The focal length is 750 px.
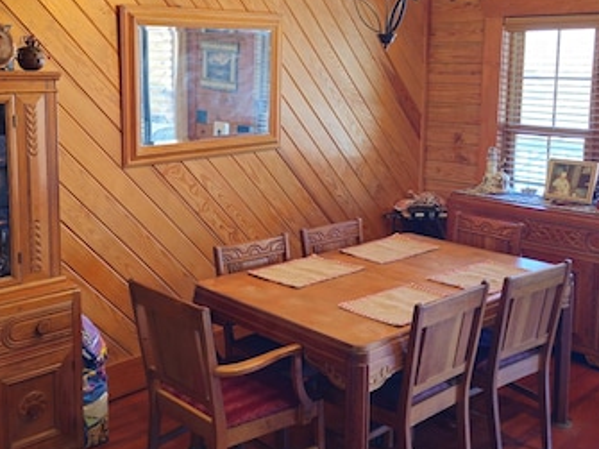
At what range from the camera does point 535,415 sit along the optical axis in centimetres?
371

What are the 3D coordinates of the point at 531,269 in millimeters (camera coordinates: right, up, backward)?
(1065, -201, -3512)

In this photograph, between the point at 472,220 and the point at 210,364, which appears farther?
the point at 472,220

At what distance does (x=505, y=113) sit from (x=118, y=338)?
2895 millimetres

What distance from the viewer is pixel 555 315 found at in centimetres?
328

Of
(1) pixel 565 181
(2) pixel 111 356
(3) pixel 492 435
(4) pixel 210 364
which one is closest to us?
(4) pixel 210 364

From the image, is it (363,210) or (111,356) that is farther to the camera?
(363,210)

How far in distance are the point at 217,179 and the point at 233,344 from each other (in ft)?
3.56

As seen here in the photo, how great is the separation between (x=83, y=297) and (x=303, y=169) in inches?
62.7

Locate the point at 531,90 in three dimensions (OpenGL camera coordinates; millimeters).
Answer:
(1504, 872, -4879)

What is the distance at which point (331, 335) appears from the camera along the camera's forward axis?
2.64 m

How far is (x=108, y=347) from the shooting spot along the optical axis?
3750 mm

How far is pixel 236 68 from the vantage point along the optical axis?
161 inches

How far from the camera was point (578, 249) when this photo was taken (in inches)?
167

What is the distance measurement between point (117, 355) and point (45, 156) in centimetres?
129

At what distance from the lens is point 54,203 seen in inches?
116

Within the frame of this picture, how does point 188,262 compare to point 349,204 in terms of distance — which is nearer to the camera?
point 188,262

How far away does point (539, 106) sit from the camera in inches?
192

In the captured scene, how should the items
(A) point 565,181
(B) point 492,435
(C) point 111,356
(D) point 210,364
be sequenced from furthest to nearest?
1. (A) point 565,181
2. (C) point 111,356
3. (B) point 492,435
4. (D) point 210,364

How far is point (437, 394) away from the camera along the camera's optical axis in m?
2.90

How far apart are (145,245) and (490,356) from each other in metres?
1.78

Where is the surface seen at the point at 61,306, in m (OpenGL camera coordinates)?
(-0.94, -0.32, -2.99)

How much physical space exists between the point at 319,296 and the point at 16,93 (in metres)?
1.40
